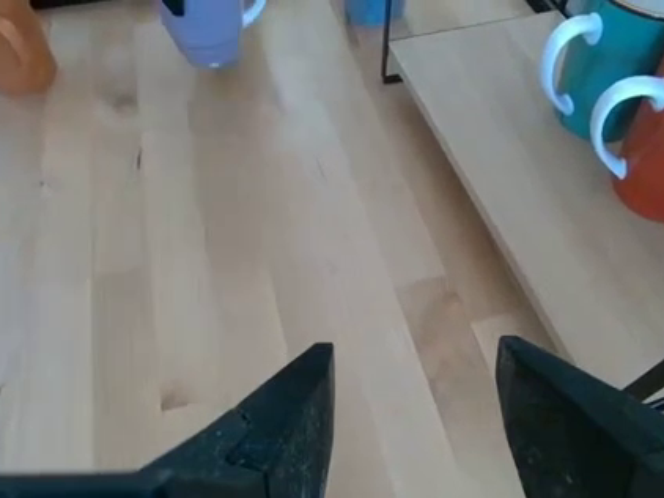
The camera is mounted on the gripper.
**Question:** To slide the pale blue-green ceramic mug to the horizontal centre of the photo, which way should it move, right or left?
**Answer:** left

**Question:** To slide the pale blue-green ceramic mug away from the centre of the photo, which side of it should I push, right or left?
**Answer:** left

